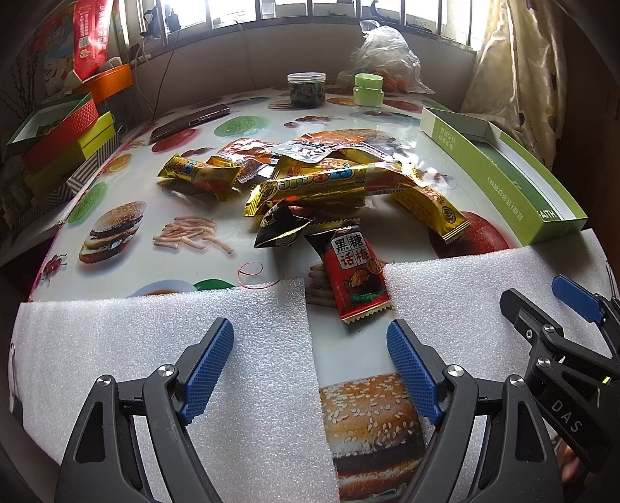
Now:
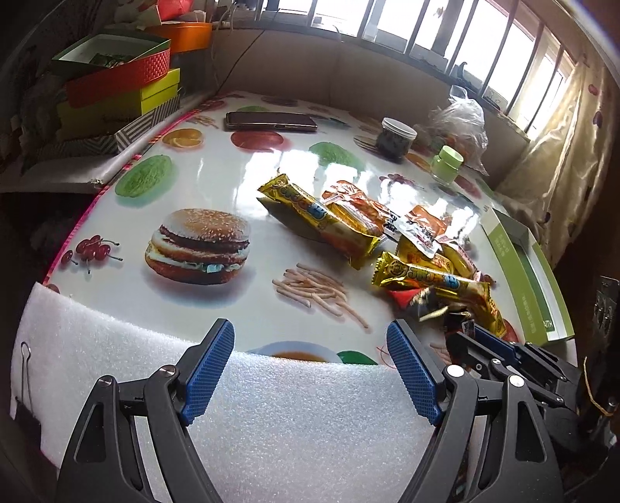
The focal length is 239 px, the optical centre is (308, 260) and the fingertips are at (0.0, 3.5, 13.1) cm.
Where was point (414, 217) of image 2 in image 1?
[308, 139]
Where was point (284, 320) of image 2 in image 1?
[155, 265]
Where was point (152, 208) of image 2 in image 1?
[88, 221]
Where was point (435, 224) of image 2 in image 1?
[342, 139]
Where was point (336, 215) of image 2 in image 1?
[209, 164]
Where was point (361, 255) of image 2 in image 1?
[227, 188]
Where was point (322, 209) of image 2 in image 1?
[193, 164]
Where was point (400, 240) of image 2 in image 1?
[278, 161]
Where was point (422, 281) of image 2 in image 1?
[298, 188]
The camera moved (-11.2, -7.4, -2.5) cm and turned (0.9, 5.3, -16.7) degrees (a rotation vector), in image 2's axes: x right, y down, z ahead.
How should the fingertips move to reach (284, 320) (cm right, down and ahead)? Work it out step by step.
Match in image 1: (155, 265)
Lens distortion: too large to triangulate
Depth ≈ 17.2 cm
Right of the camera ≈ -1.7 cm
Down from the camera ≈ 4.5 cm
Offset = (right, down, depth) - fingertips = (-1.7, 4.5, 17.2) - (0.0, 3.5, 13.1) = (-1.7, 1.0, 4.1) cm
Between the fingers? no
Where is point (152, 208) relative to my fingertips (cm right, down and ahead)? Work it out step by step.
Match in image 1: (88, 221)
Lens distortion: too large to triangulate
Depth ≈ 20.5 cm
Right of the camera ≈ -16.1 cm
Down from the camera ≈ -5.3 cm
Offset = (right, down, depth) - fingertips = (-16.1, -5.3, 20.5) - (0.0, 3.5, 13.1) = (-16.1, -8.8, 7.4) cm
Between the fingers? no
